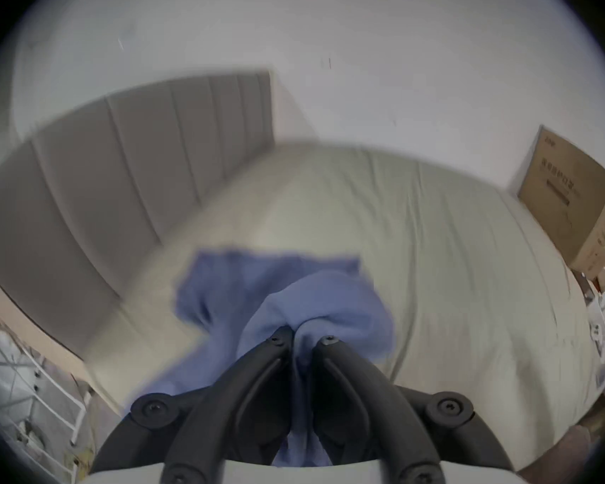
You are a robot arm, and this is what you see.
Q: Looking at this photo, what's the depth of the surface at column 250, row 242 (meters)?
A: about 0.443 m
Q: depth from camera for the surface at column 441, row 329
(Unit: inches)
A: about 10.6 in
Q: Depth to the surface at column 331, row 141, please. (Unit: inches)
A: about 37.6 in
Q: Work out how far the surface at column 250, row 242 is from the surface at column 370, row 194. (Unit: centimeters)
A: about 39.3 cm
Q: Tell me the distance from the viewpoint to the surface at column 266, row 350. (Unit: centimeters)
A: about 7.8 cm
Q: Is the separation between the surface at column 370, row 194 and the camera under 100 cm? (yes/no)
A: yes
